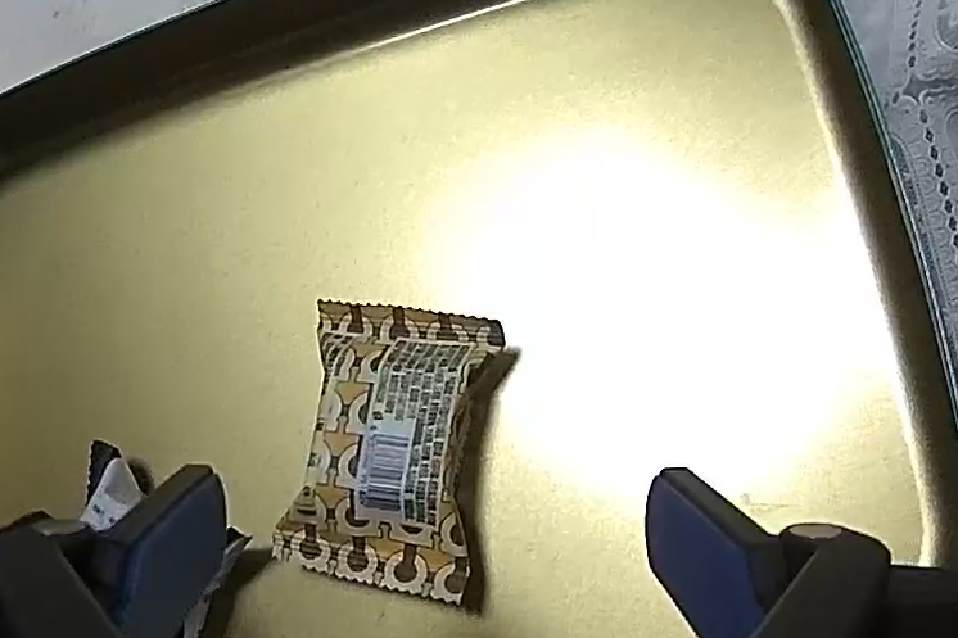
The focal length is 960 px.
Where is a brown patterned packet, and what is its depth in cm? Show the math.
Position in the image: (376, 510)
Endpoints: (367, 583), (413, 309)
Size in pixels = sqrt((413 - 367)^2 + (583 - 309)^2) = 278 px
Real size ≈ 6.9 cm
Depth = focal length * real size / size in pixels = 960 * 6.9 / 278 = 23.8 cm
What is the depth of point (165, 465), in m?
0.27
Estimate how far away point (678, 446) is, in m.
0.22
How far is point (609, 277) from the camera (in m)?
0.24
